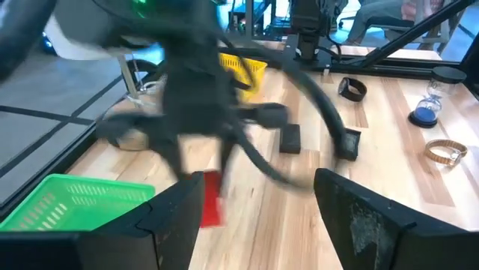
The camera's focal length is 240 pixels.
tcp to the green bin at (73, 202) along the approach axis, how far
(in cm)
That'd be 18.4 centimetres.
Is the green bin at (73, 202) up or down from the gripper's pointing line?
For pointing at the green bin at (73, 202), the required vertical shift in the gripper frame is down.
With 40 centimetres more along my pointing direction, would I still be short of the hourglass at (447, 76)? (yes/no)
No.
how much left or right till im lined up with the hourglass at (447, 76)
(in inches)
Probably 12.2 inches right.
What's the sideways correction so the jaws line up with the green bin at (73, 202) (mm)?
243 millimetres left to line up with the green bin at (73, 202).
